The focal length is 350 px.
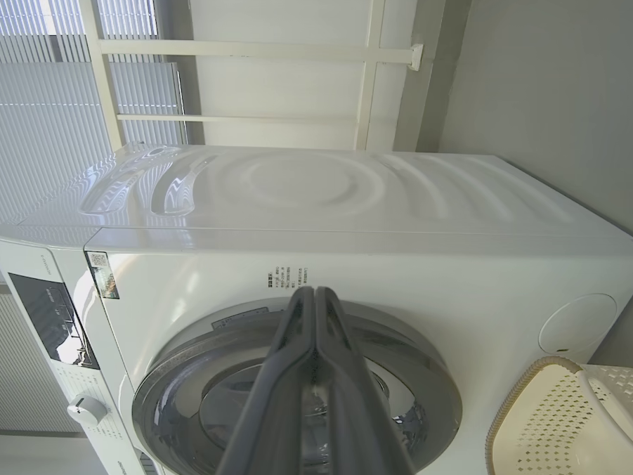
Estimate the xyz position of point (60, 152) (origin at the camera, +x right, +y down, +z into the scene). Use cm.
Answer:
(-82.3, -27.3, 105.1)

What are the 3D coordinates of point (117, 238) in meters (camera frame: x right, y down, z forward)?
(-0.226, 0.001, 0.377)

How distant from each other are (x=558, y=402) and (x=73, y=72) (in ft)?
4.46

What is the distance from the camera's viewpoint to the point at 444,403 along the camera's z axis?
44.5cm

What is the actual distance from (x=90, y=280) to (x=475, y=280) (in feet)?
1.45

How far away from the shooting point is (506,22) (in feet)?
2.40

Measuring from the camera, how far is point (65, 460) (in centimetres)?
159.3

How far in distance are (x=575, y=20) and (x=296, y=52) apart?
639 millimetres

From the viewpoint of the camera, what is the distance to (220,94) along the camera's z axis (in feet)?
3.30

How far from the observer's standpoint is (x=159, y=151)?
0.63 m

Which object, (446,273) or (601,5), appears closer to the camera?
(446,273)

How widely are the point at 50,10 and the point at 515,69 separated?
1182 millimetres

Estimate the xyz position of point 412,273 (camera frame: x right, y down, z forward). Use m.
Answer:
(0.109, 0.041, 0.391)

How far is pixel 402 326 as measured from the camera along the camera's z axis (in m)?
0.40

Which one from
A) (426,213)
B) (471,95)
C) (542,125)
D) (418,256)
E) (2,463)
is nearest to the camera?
(418,256)

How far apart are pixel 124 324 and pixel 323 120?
2.758 feet

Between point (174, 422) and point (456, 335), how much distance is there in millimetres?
396

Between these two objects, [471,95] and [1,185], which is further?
[1,185]

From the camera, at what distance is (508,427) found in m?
0.52

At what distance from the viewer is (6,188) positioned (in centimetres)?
108.9

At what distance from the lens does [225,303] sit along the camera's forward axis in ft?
1.32

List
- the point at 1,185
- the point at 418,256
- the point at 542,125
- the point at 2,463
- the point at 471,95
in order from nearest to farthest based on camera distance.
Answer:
the point at 418,256, the point at 542,125, the point at 471,95, the point at 1,185, the point at 2,463
